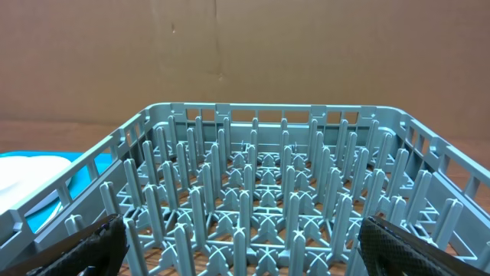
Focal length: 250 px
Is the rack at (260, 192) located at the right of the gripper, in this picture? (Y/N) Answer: Y
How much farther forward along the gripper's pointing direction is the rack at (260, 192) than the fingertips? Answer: 0.235 m
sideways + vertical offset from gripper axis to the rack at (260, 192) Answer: right: 0.025 m, down: 0.160 m
